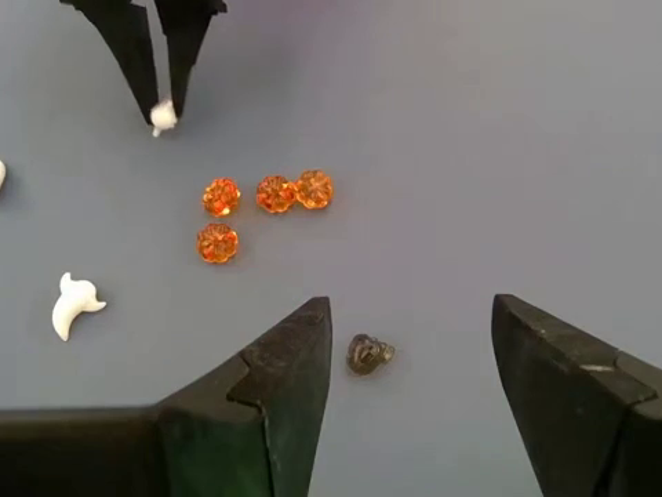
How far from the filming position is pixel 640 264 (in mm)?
248

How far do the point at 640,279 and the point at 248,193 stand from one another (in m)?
0.24

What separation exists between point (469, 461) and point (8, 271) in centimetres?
27.1

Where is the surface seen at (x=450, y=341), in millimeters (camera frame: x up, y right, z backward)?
(-50, 64, -238)

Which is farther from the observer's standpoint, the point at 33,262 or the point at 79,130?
the point at 79,130

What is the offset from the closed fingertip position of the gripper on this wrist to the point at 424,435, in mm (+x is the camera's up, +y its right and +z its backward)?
(-74, 27, -112)

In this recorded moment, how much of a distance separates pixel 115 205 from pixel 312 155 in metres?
0.12

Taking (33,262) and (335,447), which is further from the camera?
(33,262)

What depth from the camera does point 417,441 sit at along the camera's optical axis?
220 mm

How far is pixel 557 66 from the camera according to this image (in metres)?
0.31

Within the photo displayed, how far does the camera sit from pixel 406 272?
0.25m

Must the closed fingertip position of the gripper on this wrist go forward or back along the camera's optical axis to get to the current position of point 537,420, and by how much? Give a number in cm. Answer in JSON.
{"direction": "back", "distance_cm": 2.7}

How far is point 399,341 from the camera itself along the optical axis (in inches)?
9.42

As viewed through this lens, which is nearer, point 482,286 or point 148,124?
point 482,286

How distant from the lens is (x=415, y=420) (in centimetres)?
22.3

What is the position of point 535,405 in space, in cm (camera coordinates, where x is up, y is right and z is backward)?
(-2.9, 3.9, -8.1)

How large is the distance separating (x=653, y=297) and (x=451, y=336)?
12.0 cm

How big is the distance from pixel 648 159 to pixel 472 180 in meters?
0.12

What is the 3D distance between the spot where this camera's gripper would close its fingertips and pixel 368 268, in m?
0.15

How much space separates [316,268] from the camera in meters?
0.26

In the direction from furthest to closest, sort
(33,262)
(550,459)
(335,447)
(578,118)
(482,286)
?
1. (578,118)
2. (33,262)
3. (482,286)
4. (335,447)
5. (550,459)

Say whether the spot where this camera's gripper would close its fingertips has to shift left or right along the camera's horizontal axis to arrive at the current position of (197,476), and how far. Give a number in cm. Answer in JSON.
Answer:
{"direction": "left", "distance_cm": 3.2}

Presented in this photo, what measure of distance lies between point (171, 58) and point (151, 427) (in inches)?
11.01

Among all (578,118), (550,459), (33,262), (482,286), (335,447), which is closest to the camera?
(550,459)

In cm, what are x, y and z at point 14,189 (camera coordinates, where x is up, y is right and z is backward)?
(3.6, -19.3, -28.9)

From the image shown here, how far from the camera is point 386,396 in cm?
22.9

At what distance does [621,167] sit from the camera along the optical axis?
0.27 meters
